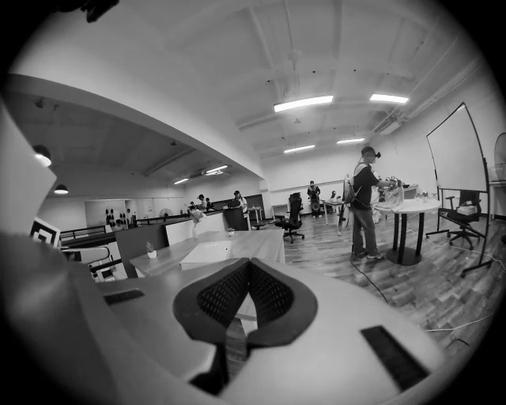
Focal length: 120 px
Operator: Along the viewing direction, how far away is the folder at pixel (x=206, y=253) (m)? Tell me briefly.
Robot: 0.63 m, roughly.
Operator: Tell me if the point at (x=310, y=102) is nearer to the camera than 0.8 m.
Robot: no
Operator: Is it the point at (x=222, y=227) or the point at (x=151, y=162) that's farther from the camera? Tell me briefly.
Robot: The point at (x=151, y=162).
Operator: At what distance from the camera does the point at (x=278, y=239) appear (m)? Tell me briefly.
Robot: Roughly 0.90 m.
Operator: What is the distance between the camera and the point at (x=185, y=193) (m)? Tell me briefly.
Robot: Around 6.24 m.
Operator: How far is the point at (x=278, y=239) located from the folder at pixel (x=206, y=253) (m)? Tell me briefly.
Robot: My estimate is 0.54 m.
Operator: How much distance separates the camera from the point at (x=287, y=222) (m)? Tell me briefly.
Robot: That's 2.85 m.
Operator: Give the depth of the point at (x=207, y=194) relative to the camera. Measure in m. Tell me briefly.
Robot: Around 6.06 m.
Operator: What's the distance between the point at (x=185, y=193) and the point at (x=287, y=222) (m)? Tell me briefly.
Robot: Around 5.81 m.
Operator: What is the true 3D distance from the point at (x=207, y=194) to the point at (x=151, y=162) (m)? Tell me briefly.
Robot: 3.12 m or so.
